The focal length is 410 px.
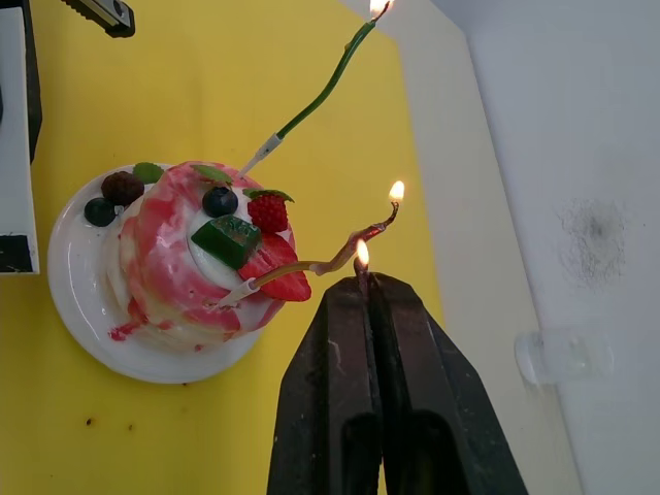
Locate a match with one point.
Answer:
(362, 266)

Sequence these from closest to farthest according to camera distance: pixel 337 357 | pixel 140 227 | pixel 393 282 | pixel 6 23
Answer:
pixel 337 357, pixel 393 282, pixel 6 23, pixel 140 227

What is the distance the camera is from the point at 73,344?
0.656 ft

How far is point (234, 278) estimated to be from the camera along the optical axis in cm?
18.0

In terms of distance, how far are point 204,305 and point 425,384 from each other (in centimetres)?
13.5

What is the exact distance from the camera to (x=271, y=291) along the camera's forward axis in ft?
0.606

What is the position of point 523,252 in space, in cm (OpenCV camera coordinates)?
(33.8, 1.7, 72.3)

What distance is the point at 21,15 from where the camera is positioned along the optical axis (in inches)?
4.74

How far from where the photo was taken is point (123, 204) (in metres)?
0.215

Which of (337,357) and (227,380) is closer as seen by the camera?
(337,357)

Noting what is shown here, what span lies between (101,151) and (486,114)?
77.4 centimetres

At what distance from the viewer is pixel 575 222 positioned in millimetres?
667

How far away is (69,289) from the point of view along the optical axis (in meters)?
0.194

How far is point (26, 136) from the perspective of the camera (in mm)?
121

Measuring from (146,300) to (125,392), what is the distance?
2.57 inches

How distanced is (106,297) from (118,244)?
2.8cm

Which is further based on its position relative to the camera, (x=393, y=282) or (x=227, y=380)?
(x=227, y=380)

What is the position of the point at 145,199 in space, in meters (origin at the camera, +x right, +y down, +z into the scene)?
(-0.086, -0.020, 0.185)

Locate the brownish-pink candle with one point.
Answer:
(341, 264)
